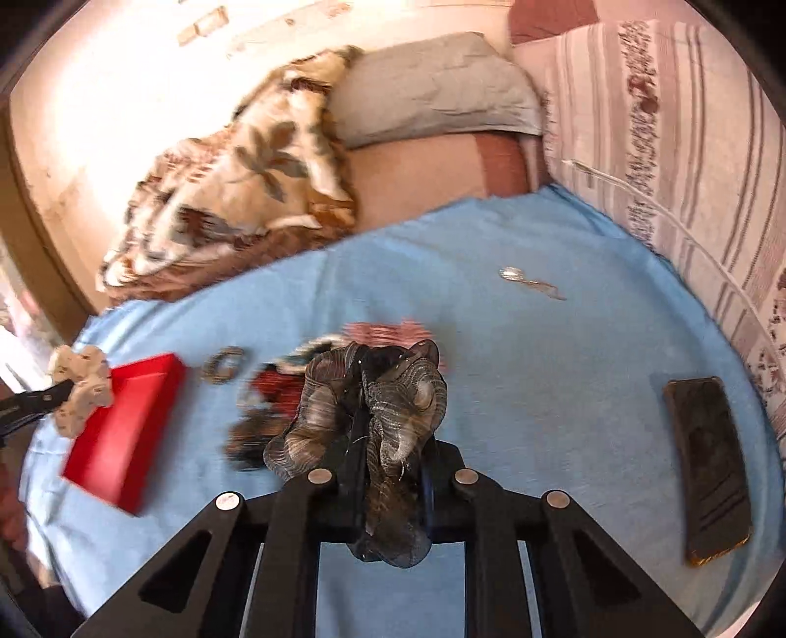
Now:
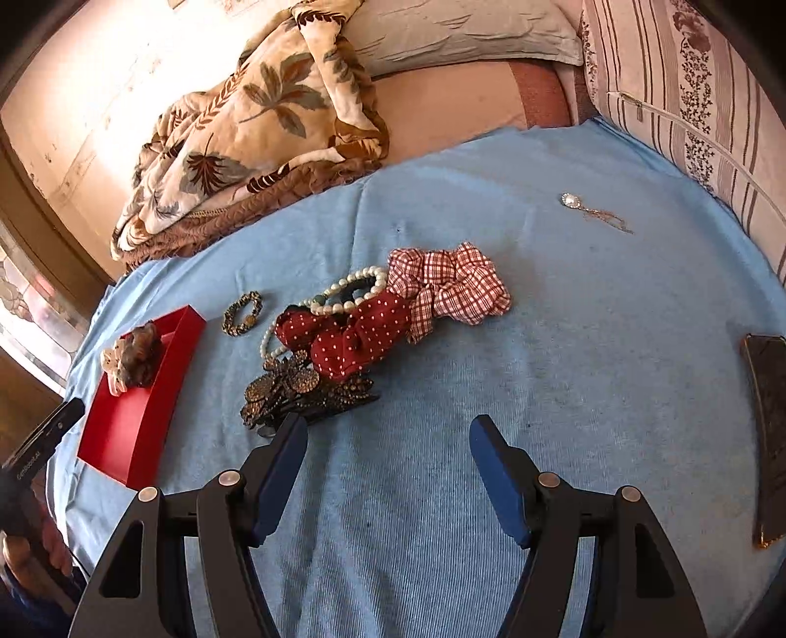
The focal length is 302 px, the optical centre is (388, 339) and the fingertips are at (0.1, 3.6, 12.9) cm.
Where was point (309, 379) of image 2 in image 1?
[280, 426]
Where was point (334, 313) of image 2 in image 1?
[299, 373]
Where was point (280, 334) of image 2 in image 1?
[254, 387]
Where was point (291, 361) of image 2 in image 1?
[264, 411]
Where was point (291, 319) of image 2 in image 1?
[264, 375]
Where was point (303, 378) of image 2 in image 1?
[273, 425]
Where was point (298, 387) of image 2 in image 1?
[269, 432]
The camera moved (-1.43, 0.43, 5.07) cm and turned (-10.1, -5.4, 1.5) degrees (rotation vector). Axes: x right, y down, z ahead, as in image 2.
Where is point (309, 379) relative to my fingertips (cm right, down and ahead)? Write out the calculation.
In image 1: (280, 426)
Lens distortion: small
With the camera's turn undone = (280, 426) rotated by (10.1, 5.4, -1.5) degrees = (316, 371)
Parallax in y = 371 - 379 = -8 px, too small to triangulate
Estimated depth ≈ 17.7 cm
Right of the camera = (x - centre x) · depth / focal length = (309 - 388) · 17.7 / 302 = -4.6 cm
Down from the camera = (y - centre y) · depth / focal length = (379 - 339) · 17.7 / 302 = 2.3 cm
Offset = (right, down, depth) - fingertips = (-4.6, 2.3, 17.7) - (0.1, 3.6, 12.9) = (-4.7, -1.3, 4.8) cm
Between the fingers? no
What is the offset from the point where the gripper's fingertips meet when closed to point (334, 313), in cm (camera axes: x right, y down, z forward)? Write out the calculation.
In image 1: (299, 373)
Lens distortion: small
With the camera's turn undone = (299, 373) rotated by (10.1, 5.4, -1.5) degrees = (330, 321)
Parallax in y = 321 - 313 = 8 px, too small to triangulate
Estimated depth ≈ 20.9 cm
Right of the camera = (x - centre x) · depth / focal length = (334 - 388) · 20.9 / 302 = -3.7 cm
Down from the camera = (y - centre y) · depth / focal length = (313 - 339) · 20.9 / 302 = -1.8 cm
Offset = (right, down, depth) - fingertips = (-3.7, -1.8, 20.9) - (0.1, 3.6, 12.9) = (-3.8, -5.4, 8.0) cm
Between the fingers? no
